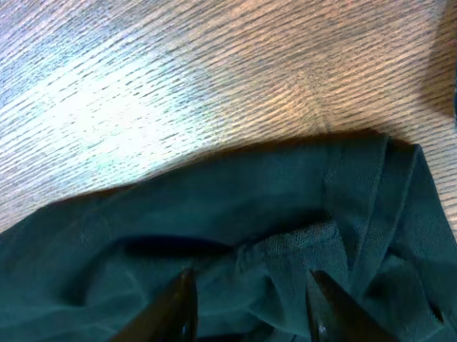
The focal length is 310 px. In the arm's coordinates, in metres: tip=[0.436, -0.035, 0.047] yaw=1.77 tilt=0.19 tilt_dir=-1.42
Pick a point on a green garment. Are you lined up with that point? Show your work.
Green garment: at (260, 215)
Where the gripper would land: (281, 199)
Error right in the image ≈ -0.010 m
Error up in the image ≈ -0.010 m
Image right, in the arm's axes = (cos(yaw), sin(yaw)) = (cos(1.77), sin(1.77)) = (-0.198, 0.980)
Image up, in the arm's axes = (-sin(yaw), cos(yaw)) = (-0.980, -0.198)
Move = error right * image right + error up * image up = -0.010 * (-0.198, 0.980) + (-0.010) * (-0.980, -0.198) = (0.012, -0.008) m
Target = tip + move = (0.436, -0.035) + (0.012, -0.008) = (0.448, -0.043) m
Distance to move = sqrt(0.012^2 + (-0.008)^2) = 0.014 m
Lined up (within 0.02 m)? 0.014 < 0.02, so yes
